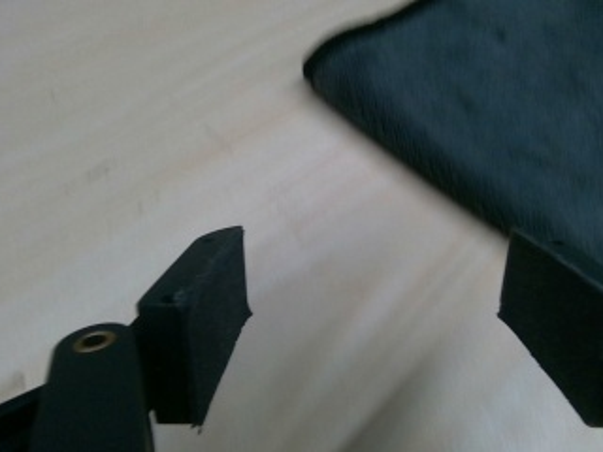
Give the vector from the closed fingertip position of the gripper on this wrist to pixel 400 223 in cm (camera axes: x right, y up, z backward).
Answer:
(1.8, 0.9, -4.1)

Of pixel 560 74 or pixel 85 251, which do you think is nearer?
pixel 85 251

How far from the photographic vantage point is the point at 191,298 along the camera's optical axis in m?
0.070

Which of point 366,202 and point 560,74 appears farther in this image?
point 560,74

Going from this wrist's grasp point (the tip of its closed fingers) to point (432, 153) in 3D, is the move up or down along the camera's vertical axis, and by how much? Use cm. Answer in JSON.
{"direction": "up", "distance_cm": 3.6}

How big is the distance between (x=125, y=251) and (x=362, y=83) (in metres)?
0.118

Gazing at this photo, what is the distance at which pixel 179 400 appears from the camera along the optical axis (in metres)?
0.071

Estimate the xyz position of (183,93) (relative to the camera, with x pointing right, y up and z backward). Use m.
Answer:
(-0.054, 0.062, -0.196)

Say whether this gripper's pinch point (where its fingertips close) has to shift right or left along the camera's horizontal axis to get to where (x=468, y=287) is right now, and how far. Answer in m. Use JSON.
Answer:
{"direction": "right", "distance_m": 0.038}

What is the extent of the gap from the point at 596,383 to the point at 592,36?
21.3 centimetres

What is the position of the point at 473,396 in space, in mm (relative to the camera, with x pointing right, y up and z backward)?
(53, -52, -120)

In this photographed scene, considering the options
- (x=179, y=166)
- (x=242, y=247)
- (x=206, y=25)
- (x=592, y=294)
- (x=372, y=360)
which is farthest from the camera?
(x=206, y=25)

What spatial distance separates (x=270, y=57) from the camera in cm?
20.9

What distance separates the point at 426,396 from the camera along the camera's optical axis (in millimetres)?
121

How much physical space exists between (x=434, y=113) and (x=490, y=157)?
0.102 ft

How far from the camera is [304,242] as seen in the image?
15.0 centimetres

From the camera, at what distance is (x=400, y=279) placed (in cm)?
14.1

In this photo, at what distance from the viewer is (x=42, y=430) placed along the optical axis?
5.1 centimetres

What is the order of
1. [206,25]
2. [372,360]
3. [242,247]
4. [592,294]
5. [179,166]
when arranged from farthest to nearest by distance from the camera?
[206,25] > [179,166] > [372,360] > [242,247] > [592,294]

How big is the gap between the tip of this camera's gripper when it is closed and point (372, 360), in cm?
3.8

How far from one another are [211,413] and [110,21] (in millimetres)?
210

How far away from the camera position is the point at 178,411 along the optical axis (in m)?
0.072

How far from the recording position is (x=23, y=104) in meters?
0.193

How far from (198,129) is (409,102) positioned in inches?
3.65

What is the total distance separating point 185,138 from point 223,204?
4.0 centimetres

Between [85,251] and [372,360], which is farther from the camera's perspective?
[85,251]

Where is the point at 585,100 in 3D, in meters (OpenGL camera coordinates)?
(0.132, 0.059, -0.178)
